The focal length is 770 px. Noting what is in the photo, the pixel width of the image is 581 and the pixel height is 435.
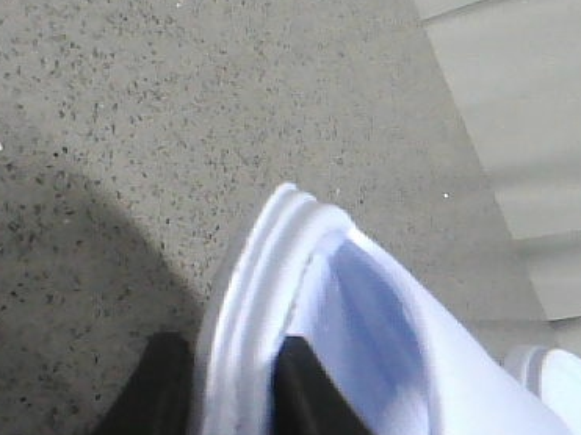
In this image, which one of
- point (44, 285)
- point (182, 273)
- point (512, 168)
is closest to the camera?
point (44, 285)

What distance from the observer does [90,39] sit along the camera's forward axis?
0.797 ft

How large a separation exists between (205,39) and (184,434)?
0.771 feet

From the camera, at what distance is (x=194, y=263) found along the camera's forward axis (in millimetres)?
279

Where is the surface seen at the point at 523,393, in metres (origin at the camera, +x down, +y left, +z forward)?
(0.039, -0.051, 0.180)

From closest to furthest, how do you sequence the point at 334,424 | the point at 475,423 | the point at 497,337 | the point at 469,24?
the point at 334,424, the point at 475,423, the point at 469,24, the point at 497,337

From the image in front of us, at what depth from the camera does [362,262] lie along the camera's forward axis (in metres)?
0.160

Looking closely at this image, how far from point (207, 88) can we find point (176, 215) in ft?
0.197

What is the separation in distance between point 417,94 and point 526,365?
0.295m

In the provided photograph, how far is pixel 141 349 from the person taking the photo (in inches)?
9.66

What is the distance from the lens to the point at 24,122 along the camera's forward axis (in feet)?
0.698

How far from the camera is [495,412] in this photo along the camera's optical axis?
16.1 cm

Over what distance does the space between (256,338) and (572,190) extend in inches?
24.90

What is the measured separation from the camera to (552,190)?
69.7cm

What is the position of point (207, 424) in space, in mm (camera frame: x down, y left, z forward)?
(27, 11, 102)

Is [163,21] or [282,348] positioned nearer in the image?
[282,348]

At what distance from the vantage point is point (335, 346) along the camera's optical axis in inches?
6.24

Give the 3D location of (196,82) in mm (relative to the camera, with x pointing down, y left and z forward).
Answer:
(-53, 37, 297)

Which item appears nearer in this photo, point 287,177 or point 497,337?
point 287,177

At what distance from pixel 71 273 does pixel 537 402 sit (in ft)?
0.419

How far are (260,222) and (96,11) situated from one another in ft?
0.490

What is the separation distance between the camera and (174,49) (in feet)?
0.937

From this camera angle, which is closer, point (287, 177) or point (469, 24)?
point (287, 177)
